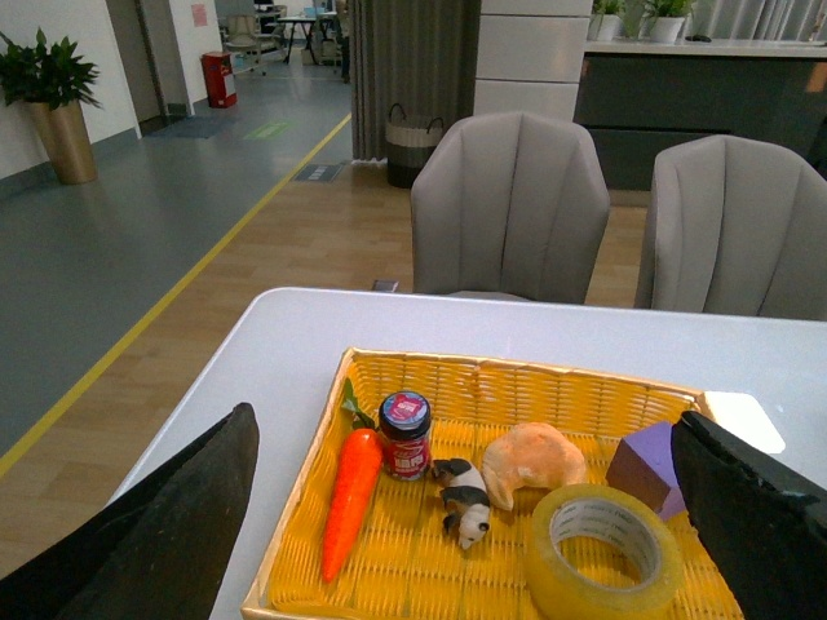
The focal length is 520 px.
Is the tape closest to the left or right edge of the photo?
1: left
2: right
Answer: 2
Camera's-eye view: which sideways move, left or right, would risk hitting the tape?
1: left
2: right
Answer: 2
